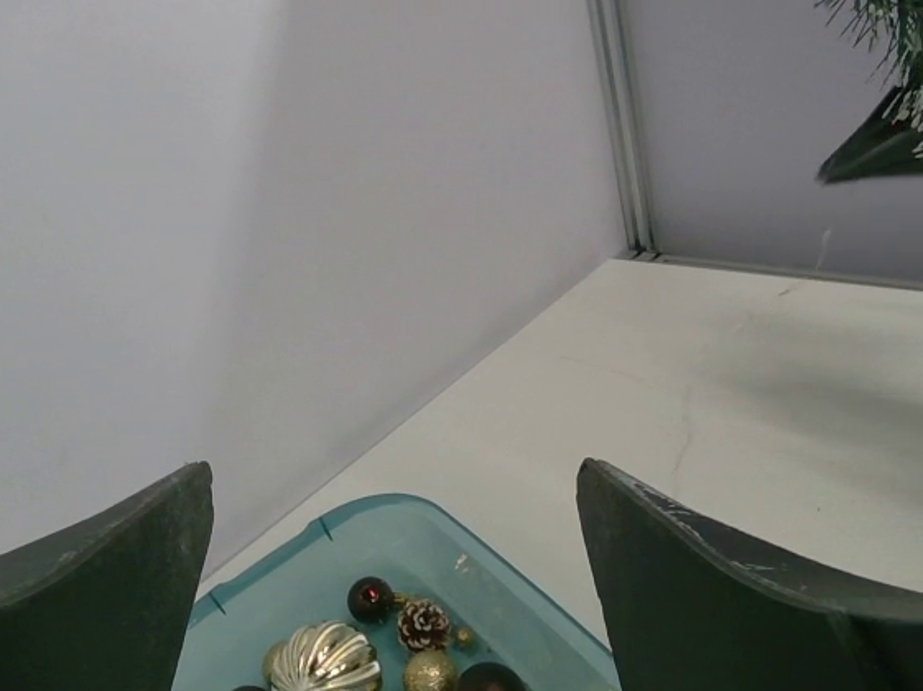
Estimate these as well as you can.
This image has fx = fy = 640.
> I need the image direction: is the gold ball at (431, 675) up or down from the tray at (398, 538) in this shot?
Down.
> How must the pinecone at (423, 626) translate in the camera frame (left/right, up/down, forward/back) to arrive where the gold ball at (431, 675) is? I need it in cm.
Right: 0.4 cm, down: 2.1 cm and back: 3.4 cm.
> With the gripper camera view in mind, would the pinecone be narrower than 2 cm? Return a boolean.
False
